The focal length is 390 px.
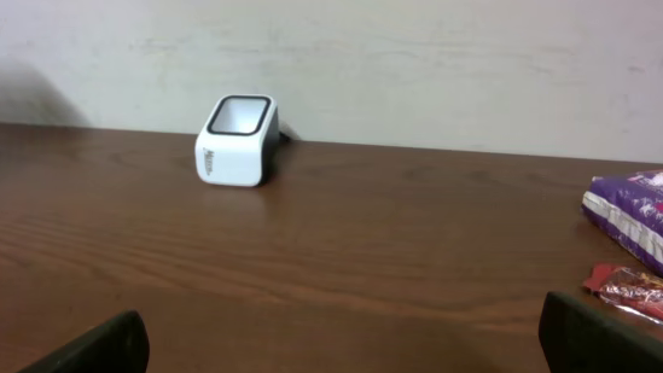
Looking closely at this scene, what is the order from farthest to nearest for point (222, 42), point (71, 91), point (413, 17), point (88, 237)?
point (71, 91) > point (222, 42) > point (413, 17) > point (88, 237)

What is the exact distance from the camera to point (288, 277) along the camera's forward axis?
0.360 meters

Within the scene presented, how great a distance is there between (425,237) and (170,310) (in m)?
0.254

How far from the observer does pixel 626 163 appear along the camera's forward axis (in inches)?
21.78

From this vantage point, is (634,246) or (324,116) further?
(324,116)

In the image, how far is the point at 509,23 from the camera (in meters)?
0.506

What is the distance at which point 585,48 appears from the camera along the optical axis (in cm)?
50.3

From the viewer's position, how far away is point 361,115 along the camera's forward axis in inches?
23.70

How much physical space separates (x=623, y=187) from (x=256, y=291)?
14.83 inches

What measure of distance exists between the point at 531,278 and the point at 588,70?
32.5 cm

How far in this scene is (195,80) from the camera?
2.057 feet

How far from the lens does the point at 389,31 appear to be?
1.771 ft

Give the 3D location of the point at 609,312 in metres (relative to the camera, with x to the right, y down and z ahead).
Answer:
(0.228, 0.103, 0.317)

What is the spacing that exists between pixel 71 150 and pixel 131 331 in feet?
2.143

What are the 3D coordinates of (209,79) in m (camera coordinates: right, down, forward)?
(-0.193, -0.170, 0.621)

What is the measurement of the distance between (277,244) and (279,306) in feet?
0.280

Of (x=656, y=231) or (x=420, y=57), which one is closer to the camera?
(x=656, y=231)

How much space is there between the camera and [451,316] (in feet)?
1.034

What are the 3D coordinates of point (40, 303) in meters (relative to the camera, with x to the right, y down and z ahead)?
(-0.251, 0.101, 0.334)

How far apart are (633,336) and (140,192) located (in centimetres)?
52.3

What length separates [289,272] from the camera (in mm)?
366

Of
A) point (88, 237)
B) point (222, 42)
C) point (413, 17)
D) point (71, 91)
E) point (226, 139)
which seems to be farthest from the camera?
point (71, 91)

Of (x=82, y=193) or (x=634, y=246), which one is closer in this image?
(x=634, y=246)
